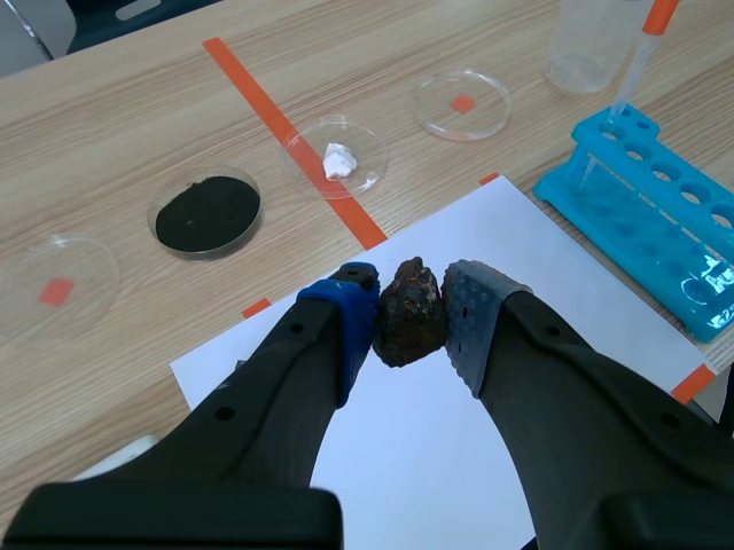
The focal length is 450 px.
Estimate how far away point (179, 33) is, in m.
0.489
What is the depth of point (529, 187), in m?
0.375
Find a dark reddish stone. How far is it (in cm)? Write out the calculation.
Location: (412, 312)
Edge pixels: (410, 260), (410, 362)
Size in the image = 362 - 260 = 102 px
Actual size: about 3.2 cm
Depth = focal length * actual size / size in the image = 450 * 3.2 / 102 = 14.1 cm
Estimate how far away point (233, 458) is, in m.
0.069
